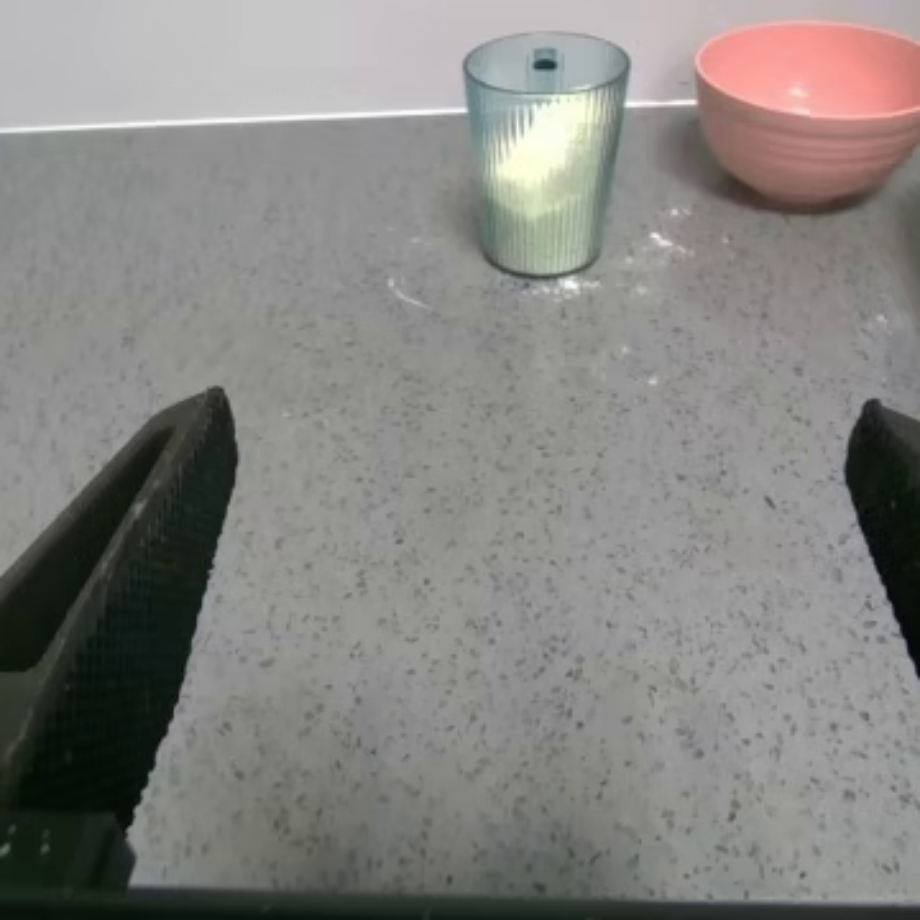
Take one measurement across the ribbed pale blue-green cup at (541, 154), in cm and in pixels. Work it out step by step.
Physical size: about 7.2 cm
Edges: (474, 154), (614, 154)
Size in pixels = 614 - 474 = 140 px
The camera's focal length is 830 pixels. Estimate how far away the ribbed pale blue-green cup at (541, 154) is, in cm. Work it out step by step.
Depth = focal length * physical size / size in pixels = 830 * 7.2 / 140 = 42.7 cm
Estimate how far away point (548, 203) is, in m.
0.431
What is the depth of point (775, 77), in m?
0.536
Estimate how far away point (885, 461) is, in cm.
11.3
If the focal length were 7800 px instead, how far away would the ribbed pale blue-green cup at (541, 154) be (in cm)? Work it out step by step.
Depth = focal length * physical size / size in pixels = 7800 * 7.2 / 140 = 401.1 cm
